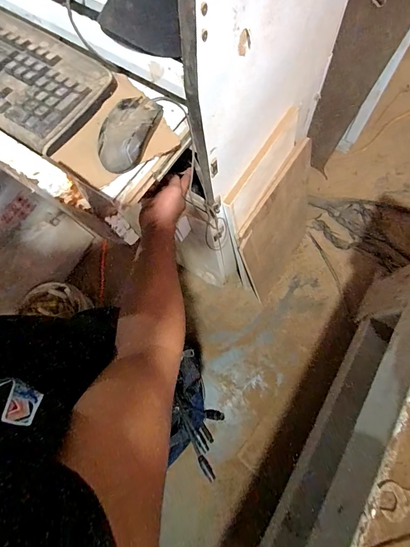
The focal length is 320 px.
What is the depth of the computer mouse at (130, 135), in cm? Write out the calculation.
Edges: (146, 97), (109, 172)
Real size ≈ 10.8 cm
Size in pixels = √((146 − 109)² + (172 − 97)²) = 84 px
Distance from the camera = focal length × real size ÷ size in pixels = 320 × 10.8 ÷ 84 = 41.1 cm
